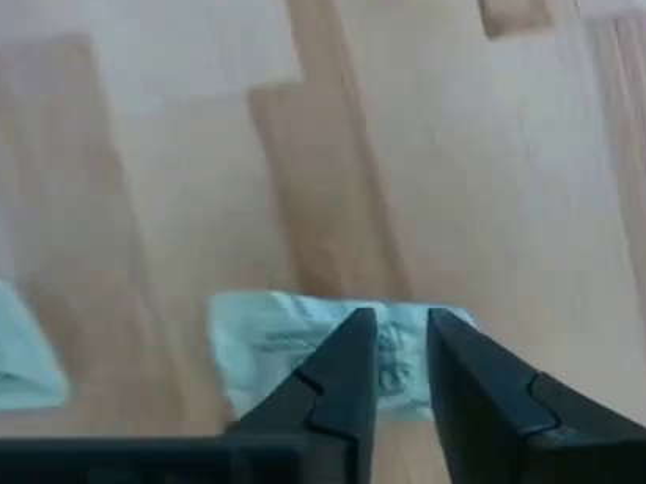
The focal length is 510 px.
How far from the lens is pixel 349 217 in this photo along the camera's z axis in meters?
0.115

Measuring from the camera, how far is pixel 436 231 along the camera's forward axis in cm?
11.6

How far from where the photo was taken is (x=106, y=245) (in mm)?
114

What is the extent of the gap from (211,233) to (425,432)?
0.218 feet

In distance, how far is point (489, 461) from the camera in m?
0.071

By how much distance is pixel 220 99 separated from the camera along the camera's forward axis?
0.114 m

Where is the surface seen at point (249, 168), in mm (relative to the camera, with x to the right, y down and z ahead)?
(-16, -16, 115)

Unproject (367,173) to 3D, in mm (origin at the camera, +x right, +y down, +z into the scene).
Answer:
(10, -15, 115)

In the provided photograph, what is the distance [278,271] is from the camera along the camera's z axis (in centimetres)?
11.5

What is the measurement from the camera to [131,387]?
0.115 meters

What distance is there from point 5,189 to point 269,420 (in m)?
0.087

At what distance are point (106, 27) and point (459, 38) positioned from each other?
77 millimetres

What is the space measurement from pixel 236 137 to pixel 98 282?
0.043 m

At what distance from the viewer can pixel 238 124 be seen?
114mm

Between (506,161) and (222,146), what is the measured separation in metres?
0.064

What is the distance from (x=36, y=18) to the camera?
0.113 metres

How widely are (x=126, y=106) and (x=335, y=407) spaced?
8.3 centimetres

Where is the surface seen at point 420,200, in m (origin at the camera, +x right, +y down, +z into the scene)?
(0.022, -0.009, 0.116)
